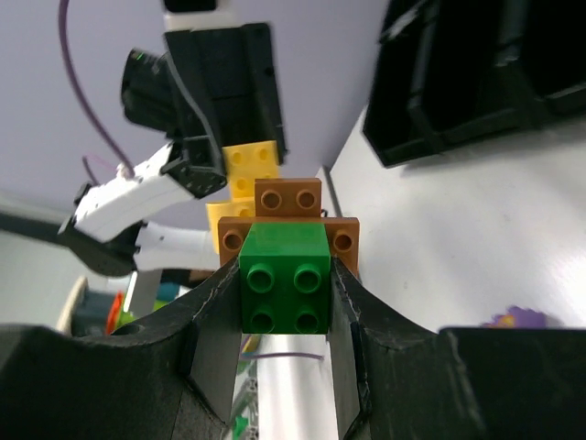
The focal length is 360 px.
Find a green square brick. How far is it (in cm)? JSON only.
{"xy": [284, 258], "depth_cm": 12.3}
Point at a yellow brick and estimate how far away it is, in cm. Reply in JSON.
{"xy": [249, 160], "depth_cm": 21.0}
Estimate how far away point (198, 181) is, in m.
0.418
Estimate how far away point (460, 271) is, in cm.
38.5
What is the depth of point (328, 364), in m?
0.614
